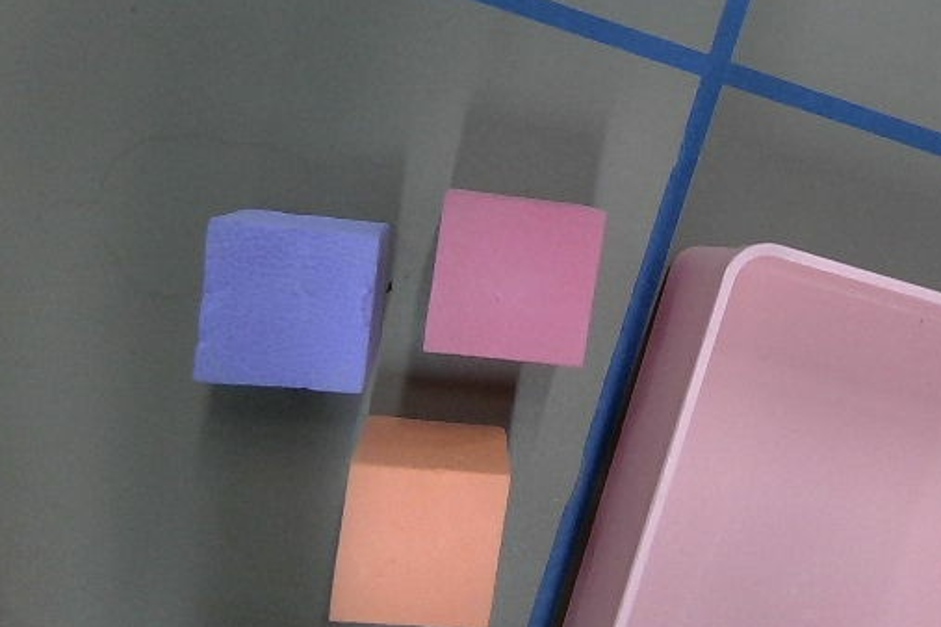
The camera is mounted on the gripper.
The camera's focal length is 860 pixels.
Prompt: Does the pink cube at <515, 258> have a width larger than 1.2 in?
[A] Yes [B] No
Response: [A] Yes

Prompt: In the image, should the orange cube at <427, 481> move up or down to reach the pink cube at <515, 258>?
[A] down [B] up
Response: [B] up

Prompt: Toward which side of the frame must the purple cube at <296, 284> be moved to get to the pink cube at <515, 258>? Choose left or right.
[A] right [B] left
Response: [A] right

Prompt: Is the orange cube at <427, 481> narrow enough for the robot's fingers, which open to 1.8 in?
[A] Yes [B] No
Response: [B] No

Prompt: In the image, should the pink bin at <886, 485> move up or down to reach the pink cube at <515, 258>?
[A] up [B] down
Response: [A] up

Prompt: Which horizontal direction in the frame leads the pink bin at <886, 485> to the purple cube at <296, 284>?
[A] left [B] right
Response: [A] left

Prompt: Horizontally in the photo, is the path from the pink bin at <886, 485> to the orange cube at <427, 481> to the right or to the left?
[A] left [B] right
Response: [A] left

